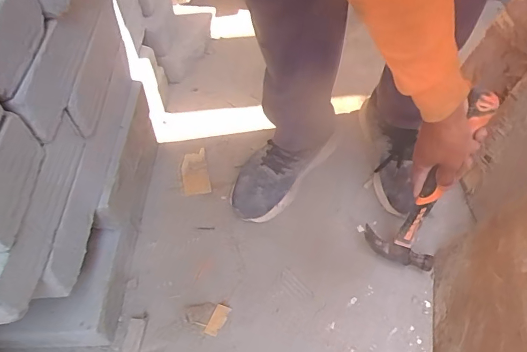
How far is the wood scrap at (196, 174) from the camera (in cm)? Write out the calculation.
Edges: (190, 153), (198, 195)
Physical size ≈ 8.6 cm
Size in pixels = sqrt((198 - 190)^2 + (195 - 153)^2) = 43 px
Focal length ≈ 420 px
Distance = focal length * physical size / size in pixels = 420 * 8.6 / 43 = 84.0 cm
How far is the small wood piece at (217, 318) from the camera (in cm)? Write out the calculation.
Edges: (225, 305), (209, 335)
Physical size ≈ 5.6 cm
Size in pixels = sqrt((225 - 209)^2 + (335 - 305)^2) = 34 px
Distance = focal length * physical size / size in pixels = 420 * 5.6 / 34 = 69.2 cm
